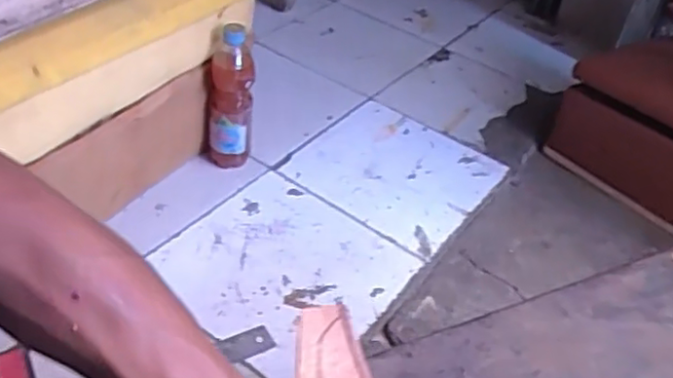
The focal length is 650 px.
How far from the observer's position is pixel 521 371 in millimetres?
532

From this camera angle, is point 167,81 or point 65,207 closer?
point 65,207

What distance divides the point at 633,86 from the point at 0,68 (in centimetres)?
92.6

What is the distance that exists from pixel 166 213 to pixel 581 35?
111.0 centimetres

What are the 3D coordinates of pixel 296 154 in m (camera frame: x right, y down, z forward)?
(-0.067, -0.058, 1.067)

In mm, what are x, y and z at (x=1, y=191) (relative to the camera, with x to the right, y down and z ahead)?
(-171, 1, 323)

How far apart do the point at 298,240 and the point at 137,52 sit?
0.34 meters

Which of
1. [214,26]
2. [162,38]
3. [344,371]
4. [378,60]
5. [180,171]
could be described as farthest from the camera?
[378,60]

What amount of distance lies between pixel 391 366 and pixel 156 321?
0.23 m

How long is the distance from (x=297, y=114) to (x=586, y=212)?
1.691ft

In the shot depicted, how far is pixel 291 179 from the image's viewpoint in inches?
40.34

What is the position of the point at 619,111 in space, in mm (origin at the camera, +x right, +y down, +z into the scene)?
(470, -130, 1101)

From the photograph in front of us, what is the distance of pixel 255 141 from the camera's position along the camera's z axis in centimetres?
111.3

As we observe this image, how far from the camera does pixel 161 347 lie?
34.4 centimetres

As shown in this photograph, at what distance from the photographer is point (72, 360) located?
1.141ft

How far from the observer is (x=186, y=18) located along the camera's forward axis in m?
0.86

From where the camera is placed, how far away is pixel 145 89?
0.83 m

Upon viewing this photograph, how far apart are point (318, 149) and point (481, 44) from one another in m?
0.54

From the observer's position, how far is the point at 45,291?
32.2cm

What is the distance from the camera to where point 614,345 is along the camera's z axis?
0.57 metres

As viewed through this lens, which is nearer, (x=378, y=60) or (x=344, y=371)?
(x=344, y=371)

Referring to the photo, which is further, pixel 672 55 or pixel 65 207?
pixel 672 55

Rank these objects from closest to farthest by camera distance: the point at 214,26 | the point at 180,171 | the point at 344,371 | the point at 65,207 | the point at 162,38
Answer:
the point at 65,207
the point at 344,371
the point at 162,38
the point at 214,26
the point at 180,171
